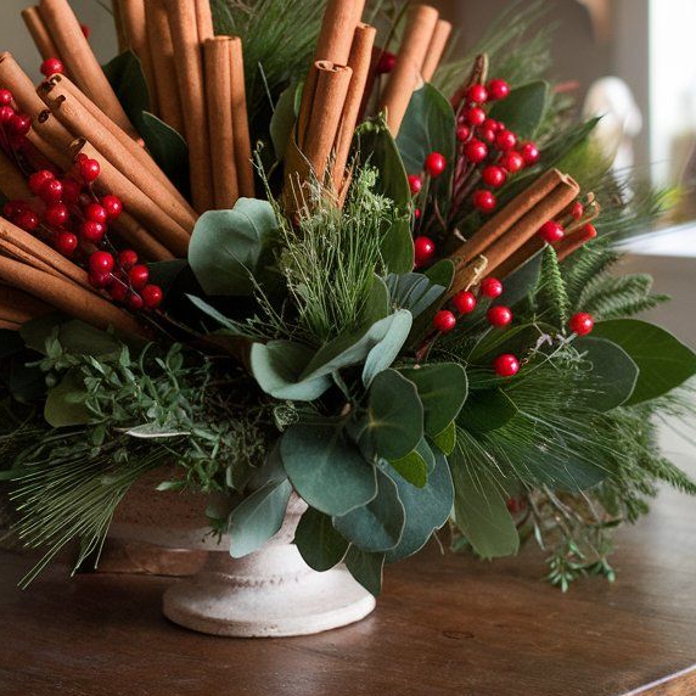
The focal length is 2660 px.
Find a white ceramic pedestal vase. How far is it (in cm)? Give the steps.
Location: (265, 591)
Endpoints: (164, 591), (374, 596)
Size in pixels = √((374 - 164)² + (596 - 591)²) = 210 px
Physical size ≈ 11.5 cm
Depth = focal length × physical size / size in pixels = 2660 × 11.5 / 210 = 145.7 cm
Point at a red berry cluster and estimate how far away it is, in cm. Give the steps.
Location: (83, 231)
Endpoints: (35, 172), (153, 308)
Size in pixels = √((153 - 35)² + (308 - 172)²) = 180 px
Physical size ≈ 9.6 cm
Depth = focal length × physical size / size in pixels = 2660 × 9.6 / 180 = 141.9 cm
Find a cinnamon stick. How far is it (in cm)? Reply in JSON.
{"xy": [192, 93], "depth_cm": 149.2}
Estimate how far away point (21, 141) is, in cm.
146.3
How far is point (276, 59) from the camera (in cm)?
156.2
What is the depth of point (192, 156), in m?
1.49
